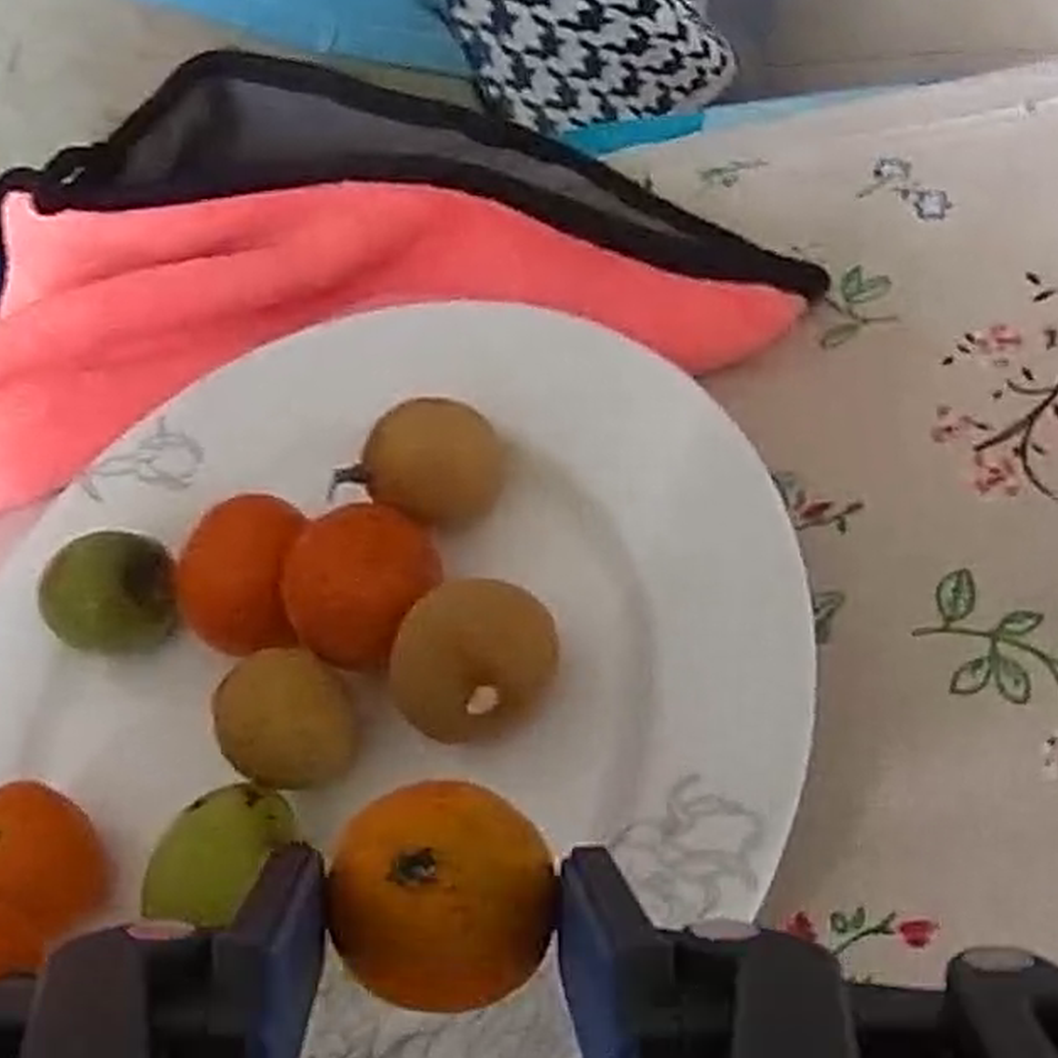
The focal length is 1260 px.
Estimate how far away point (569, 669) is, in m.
0.23
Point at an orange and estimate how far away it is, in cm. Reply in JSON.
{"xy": [436, 873], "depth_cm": 13.9}
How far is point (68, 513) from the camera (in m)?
0.30
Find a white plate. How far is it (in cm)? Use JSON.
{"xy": [652, 530], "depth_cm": 23.0}
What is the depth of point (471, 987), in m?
0.14
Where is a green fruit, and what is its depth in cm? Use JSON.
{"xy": [108, 598], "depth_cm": 26.5}
